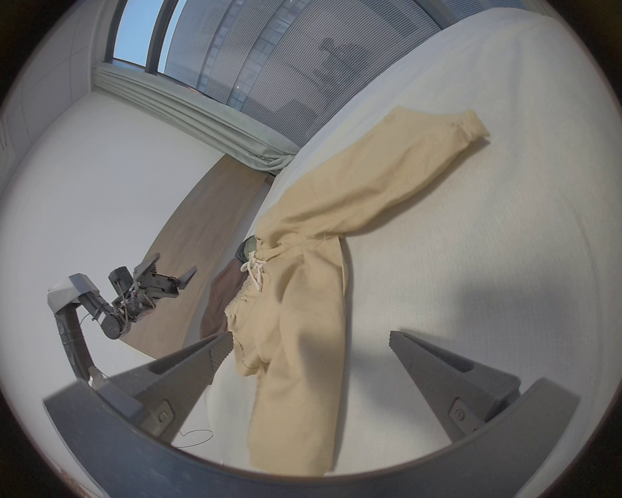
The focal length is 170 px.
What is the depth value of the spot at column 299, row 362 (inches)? The spot at column 299, row 362 sits about 4 in away.
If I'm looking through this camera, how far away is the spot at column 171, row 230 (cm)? Looks like 81 cm.
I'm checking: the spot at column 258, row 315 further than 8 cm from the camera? yes
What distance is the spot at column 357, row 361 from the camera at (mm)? 107 mm from the camera.
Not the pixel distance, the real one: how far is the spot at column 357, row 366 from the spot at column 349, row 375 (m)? Just about 0.01 m.
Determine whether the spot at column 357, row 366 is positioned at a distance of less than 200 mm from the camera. yes
